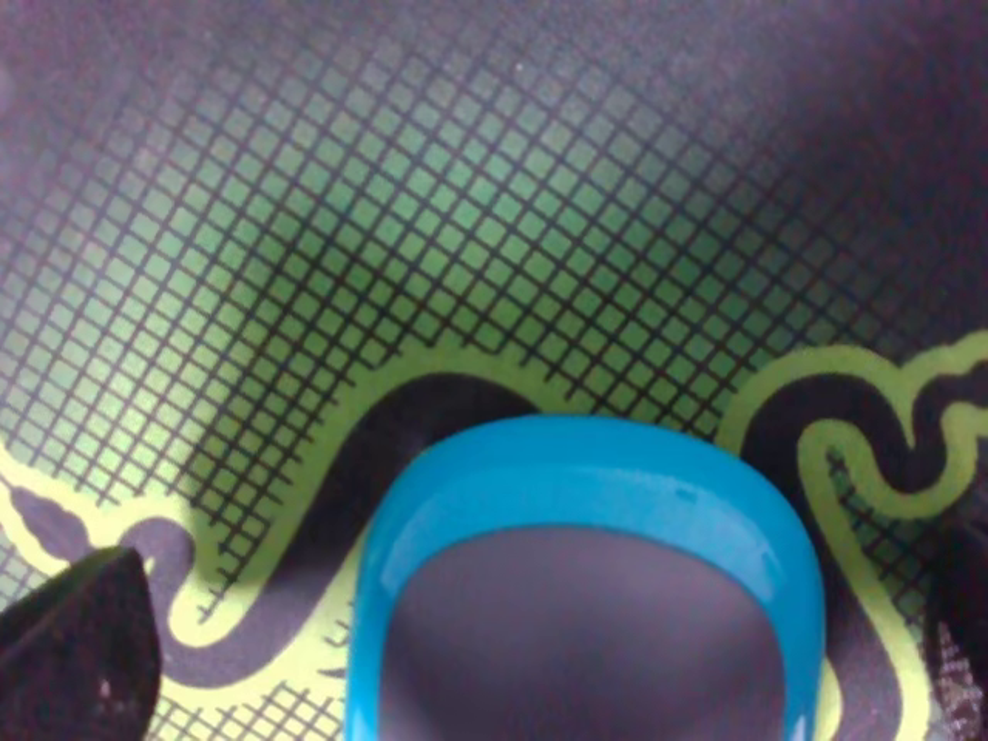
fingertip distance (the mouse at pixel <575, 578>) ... 28mm
